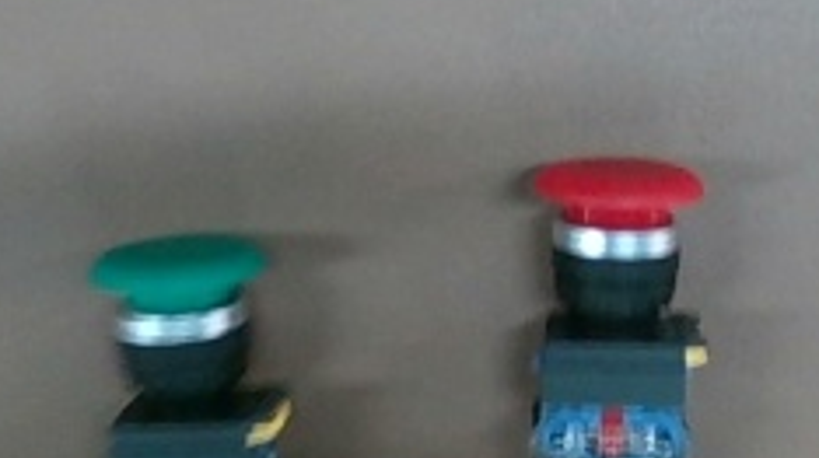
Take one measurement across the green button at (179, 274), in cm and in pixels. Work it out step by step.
Physical size ~ 3.7 cm
Endpoints: (92, 274), (257, 274)
Apparent size = 257 - 92 = 165 px
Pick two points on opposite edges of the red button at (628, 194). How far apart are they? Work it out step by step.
Physical size ~ 3.7 cm
Endpoints: (540, 194), (701, 194)
Apparent size = 701 - 540 = 161 px
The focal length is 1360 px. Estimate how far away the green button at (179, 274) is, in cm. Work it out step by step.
Depth = focal length * physical size / apparent size = 1360 * 3.7 / 165 = 30.5 cm
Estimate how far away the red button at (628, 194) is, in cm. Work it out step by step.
Depth = focal length * physical size / apparent size = 1360 * 3.7 / 161 = 31.3 cm
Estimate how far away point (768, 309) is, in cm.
33.9
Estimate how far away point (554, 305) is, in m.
0.337
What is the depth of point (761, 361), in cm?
34.1
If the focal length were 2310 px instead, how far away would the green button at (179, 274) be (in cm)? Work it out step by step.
Depth = focal length * physical size / apparent size = 2310 * 3.7 / 165 = 51.8 cm
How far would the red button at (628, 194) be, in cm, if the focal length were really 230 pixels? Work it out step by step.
Depth = focal length * physical size / apparent size = 230 * 3.7 / 161 = 5.3 cm
